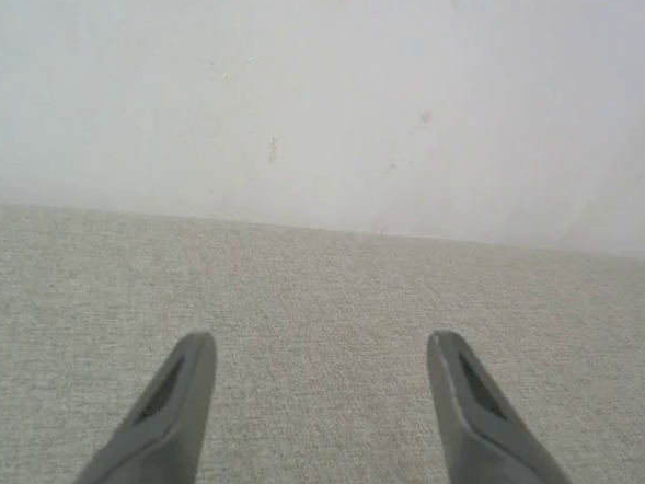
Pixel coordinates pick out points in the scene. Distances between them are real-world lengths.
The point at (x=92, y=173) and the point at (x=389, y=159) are 23.8 centimeters apart.
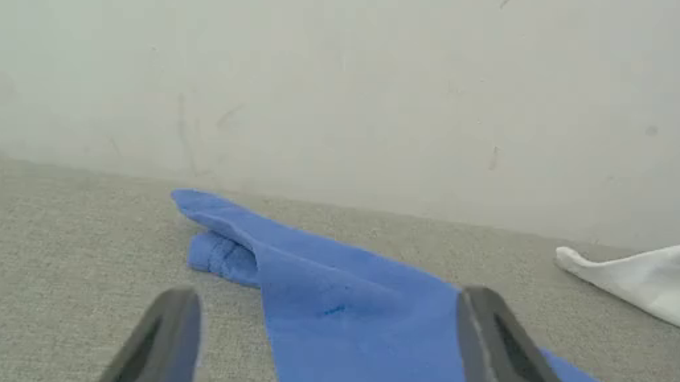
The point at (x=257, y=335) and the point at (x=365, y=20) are 29.5 centimeters apart.
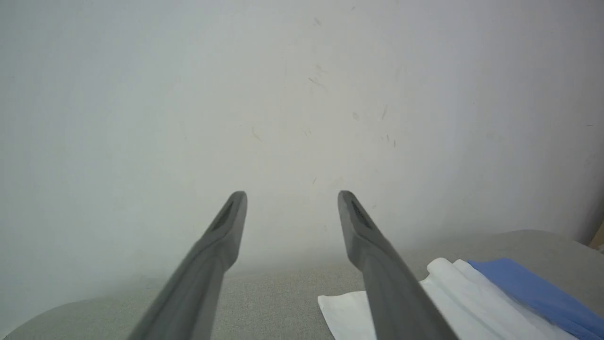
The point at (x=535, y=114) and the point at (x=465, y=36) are 29.1 centimeters apart.
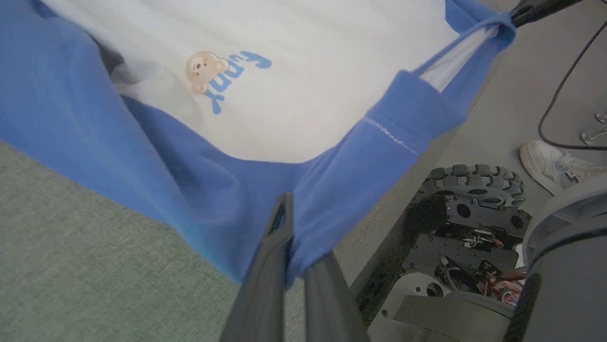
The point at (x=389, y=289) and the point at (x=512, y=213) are 26.3 centimeters apart.
